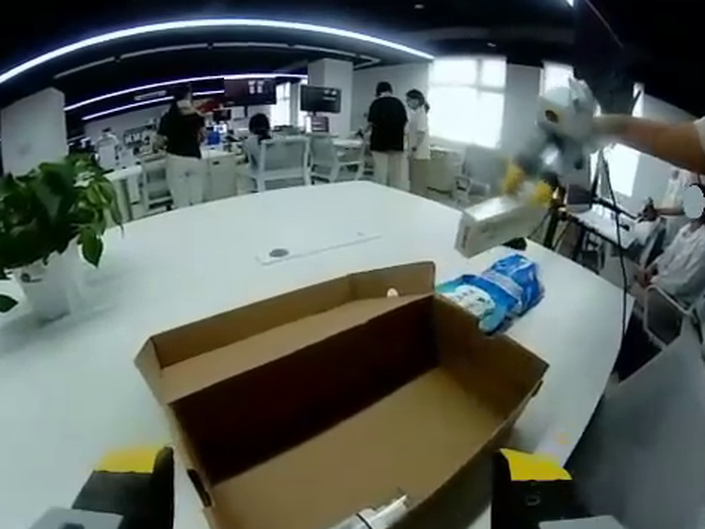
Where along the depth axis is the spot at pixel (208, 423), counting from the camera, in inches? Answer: 8.1 inches.
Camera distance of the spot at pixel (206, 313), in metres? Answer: 0.438 metres.
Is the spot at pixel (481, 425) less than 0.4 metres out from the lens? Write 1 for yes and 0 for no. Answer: 1
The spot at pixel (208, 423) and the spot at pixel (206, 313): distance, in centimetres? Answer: 26.0 centimetres.
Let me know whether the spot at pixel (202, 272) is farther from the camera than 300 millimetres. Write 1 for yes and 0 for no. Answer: 1
